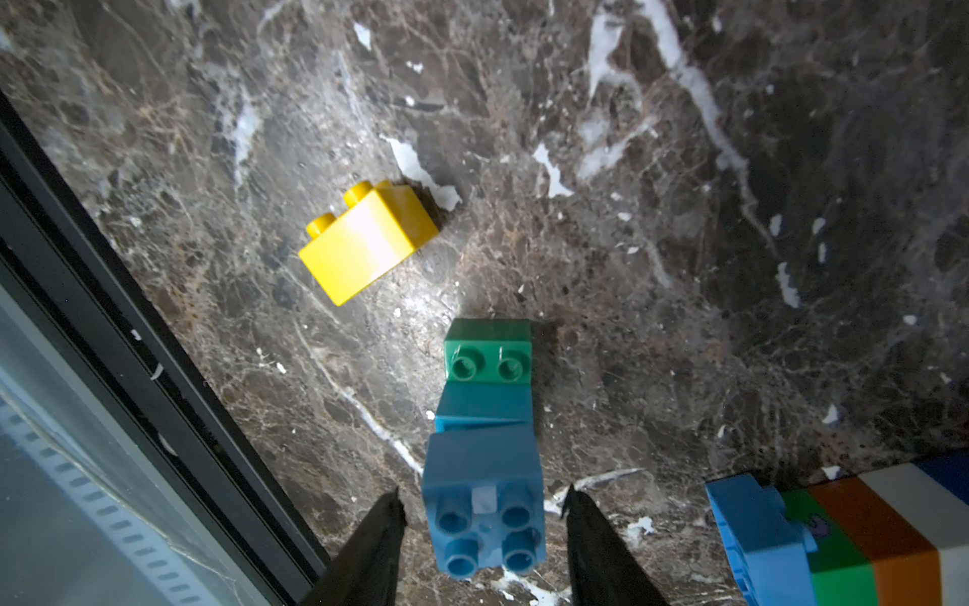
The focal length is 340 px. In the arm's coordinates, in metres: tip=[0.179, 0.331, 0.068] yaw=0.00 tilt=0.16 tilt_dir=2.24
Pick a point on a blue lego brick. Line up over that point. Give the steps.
Blue lego brick: at (482, 470)
Spot straight below the gripper: (482, 505)
Error right in the picture ≈ 0.001 m
Error up in the picture ≈ 0.014 m
Picture right, in the arm's axes = (cos(yaw), sin(yaw)) = (cos(0.00), sin(0.00)) = (1.000, 0.000)
Picture up, in the arm's axes = (-sin(yaw), cos(yaw)) = (0.000, 1.000)
Move = error right × picture right + error up × picture up = 0.001 × (1.000, 0.000) + 0.014 × (0.000, 1.000) = (0.001, 0.014) m
New position = tip + move = (0.179, 0.331) + (0.001, 0.014) = (0.180, 0.345) m
Length of the move = √(0.001² + 0.014²) = 0.014 m
Already lined up (within 0.02 m)? 0.014 < 0.02, so yes
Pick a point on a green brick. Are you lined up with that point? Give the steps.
Green brick: at (486, 346)
Spot straight below the gripper: (482, 505)
Error right in the picture ≈ -0.002 m
Error up in the picture ≈ 0.029 m
Picture right, in the arm's axes = (cos(yaw), sin(yaw)) = (cos(0.00), sin(0.00)) = (1.000, 0.000)
Picture up, in the arm's axes = (-sin(yaw), cos(yaw)) = (0.000, 1.000)
Move = error right × picture right + error up × picture up = -0.002 × (1.000, 0.000) + 0.029 × (0.000, 1.000) = (-0.002, 0.029) m
New position = tip + move = (0.179, 0.331) + (-0.002, 0.029) = (0.177, 0.360) m
Length of the move = √((-0.002)² + 0.029²) = 0.029 m
Lined up (within 0.02 m)? 0.029 ≥ 0.02, so no
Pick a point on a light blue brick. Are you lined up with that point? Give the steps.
Light blue brick: at (476, 405)
Spot straight below the gripper: (482, 505)
Error right in the picture ≈ -0.004 m
Error up in the picture ≈ 0.015 m
Picture right, in the arm's axes = (cos(yaw), sin(yaw)) = (cos(0.00), sin(0.00)) = (1.000, 0.000)
Picture up, in the arm's axes = (-sin(yaw), cos(yaw)) = (0.000, 1.000)
Move = error right × picture right + error up × picture up = -0.004 × (1.000, 0.000) + 0.015 × (0.000, 1.000) = (-0.004, 0.015) m
New position = tip + move = (0.179, 0.331) + (-0.004, 0.015) = (0.175, 0.346) m
Length of the move = √((-0.004)² + 0.015²) = 0.016 m
Lined up (within 0.02 m)? 0.016 < 0.02, so yes
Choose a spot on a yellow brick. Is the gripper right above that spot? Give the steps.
Yellow brick: at (361, 243)
Spot straight below the gripper: (482, 505)
Error right in the picture ≈ -0.038 m
Error up in the picture ≈ 0.063 m
Picture right, in the arm's axes = (cos(yaw), sin(yaw)) = (cos(0.00), sin(0.00)) = (1.000, 0.000)
Picture up, in the arm's axes = (-sin(yaw), cos(yaw)) = (0.000, 1.000)
Move = error right × picture right + error up × picture up = -0.038 × (1.000, 0.000) + 0.063 × (0.000, 1.000) = (-0.038, 0.063) m
New position = tip + move = (0.179, 0.331) + (-0.038, 0.063) = (0.141, 0.394) m
Length of the move = √((-0.038)² + 0.063²) = 0.074 m
Lined up (within 0.02 m)? 0.074 ≥ 0.02, so no
